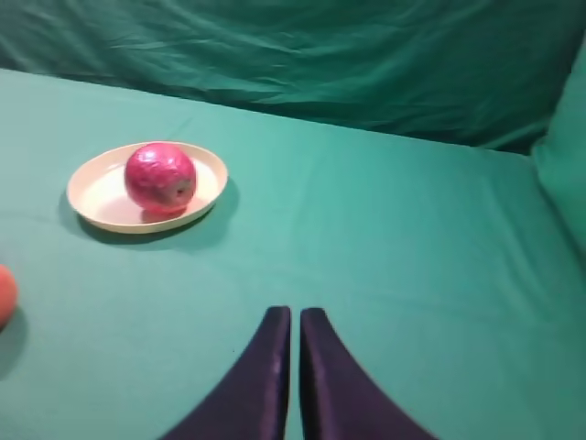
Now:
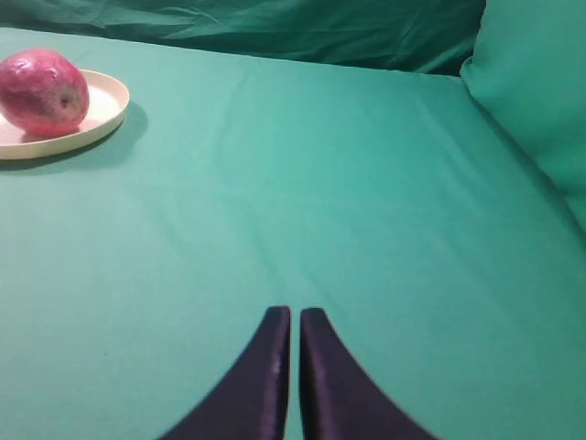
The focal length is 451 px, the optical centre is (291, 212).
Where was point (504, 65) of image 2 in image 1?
[573, 163]
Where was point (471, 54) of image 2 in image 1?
[544, 134]
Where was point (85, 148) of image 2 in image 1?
[190, 224]
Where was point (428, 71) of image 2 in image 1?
[498, 147]
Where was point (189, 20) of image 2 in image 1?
[279, 88]
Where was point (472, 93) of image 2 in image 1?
[540, 179]
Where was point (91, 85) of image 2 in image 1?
[197, 161]
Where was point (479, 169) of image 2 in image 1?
[536, 270]
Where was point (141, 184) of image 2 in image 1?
[233, 265]
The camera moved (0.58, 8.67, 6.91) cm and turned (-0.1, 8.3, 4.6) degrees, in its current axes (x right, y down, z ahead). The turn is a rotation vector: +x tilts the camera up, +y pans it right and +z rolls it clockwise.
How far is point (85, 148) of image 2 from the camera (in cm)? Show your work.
Match in image 1: (190, 224)
Lens distortion: small
Corrected for the turn = (190, 224) rotated by (0.1, -8.3, -4.6) degrees = (120, 235)
Disparity in y = 235 - 148 = 87 px
Pixels from centre = 235 - 212 = 23 px
Depth = (focal length * move down - pixels from centre * move ahead) / disparity = (451 * 8.67 - 23 * 6.91) / 87 = (3910.17 - 158.93) / 87 = 3751.24 / 87 = 43.1 cm
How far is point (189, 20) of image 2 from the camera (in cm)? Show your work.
Match in image 1: (279, 88)
Lens distortion: small
Corrected for the turn = (279, 88) rotated by (0.1, -8.3, -4.6) degrees = (203, 89)
Disparity in y = 89 - 20 = 69 px
Pixels from centre = 89 - 212 = -123 px
Depth = (focal length * move down - pixels from centre * move ahead) / disparity = (451 * 8.67 - (-123) * 6.91) / 69 = (3910.17 - (-849.93)) / 69 = 4760.1 / 69 = 69.0 cm
